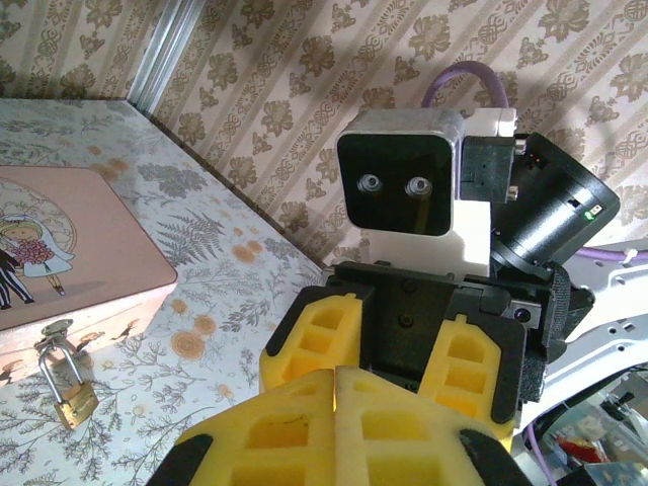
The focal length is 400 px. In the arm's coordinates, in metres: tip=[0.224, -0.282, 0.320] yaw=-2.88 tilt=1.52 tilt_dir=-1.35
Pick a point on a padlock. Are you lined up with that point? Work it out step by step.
Padlock: at (65, 390)
Going straight down, the gripper lands: below the picture
Offset right in the picture ≈ -0.081 m
Offset up in the picture ≈ 0.170 m
Picture right, in the arm's axes = (cos(yaw), sin(yaw)) = (cos(-2.88), sin(-2.88)) = (-0.966, -0.259)
Picture up, in the arm's axes = (-sin(yaw), cos(yaw)) = (0.259, -0.966)
Move = offset right × picture right + offset up × picture up = -0.081 × (-0.966, -0.259) + 0.170 × (0.259, -0.966) = (0.122, -0.143) m
New position = tip + move = (0.224, -0.282) + (0.122, -0.143) = (0.346, -0.425) m
Length of the move = √(0.122² + (-0.143)²) = 0.188 m
Lined up (within 0.02 m)? 0.188 ≥ 0.02, so no
